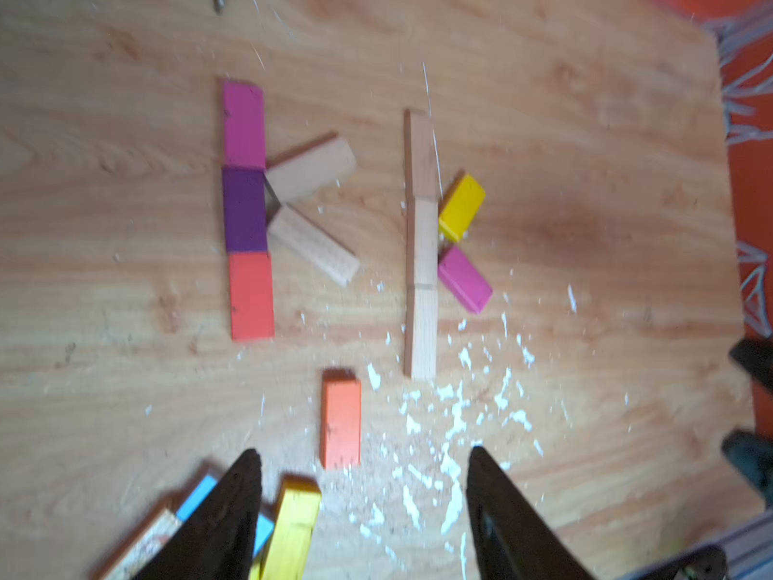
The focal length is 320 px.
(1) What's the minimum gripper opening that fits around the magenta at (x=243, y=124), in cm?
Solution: 3.0 cm
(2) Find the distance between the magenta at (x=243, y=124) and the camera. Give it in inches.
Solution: 9.7 in
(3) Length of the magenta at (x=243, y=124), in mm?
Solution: 63 mm
